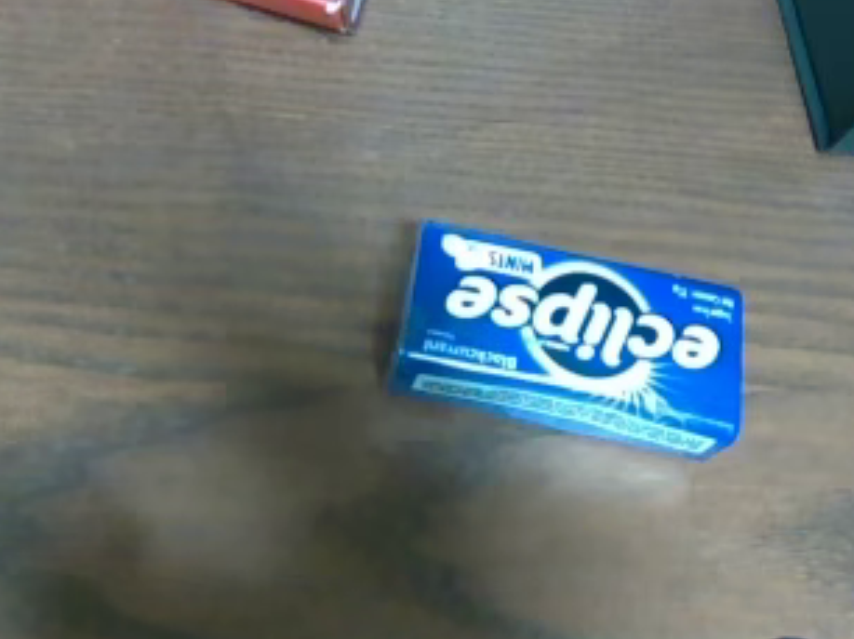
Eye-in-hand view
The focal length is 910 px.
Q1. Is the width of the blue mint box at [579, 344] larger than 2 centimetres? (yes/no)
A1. yes

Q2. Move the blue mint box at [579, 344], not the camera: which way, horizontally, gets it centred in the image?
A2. left

